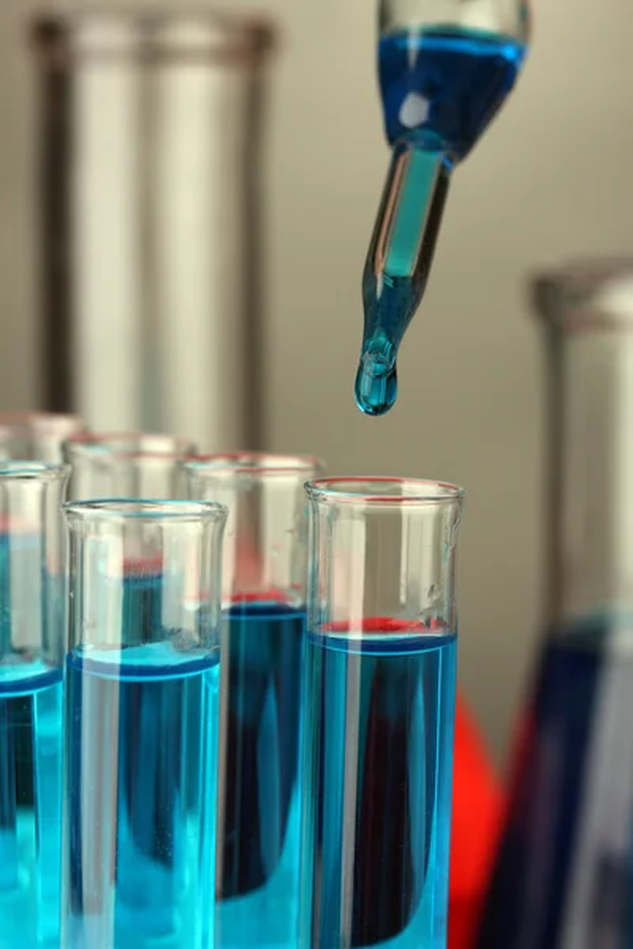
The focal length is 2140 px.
(1) width of the pipette glass stem?
Solution: Close to 0.006 metres.
(2) How broad is the clear glass tube at column 140, row 725?
Solution: Something like 0.015 metres.
(3) How long is the pipette glass stem physically?
Solution: Somewhere around 0.027 metres.
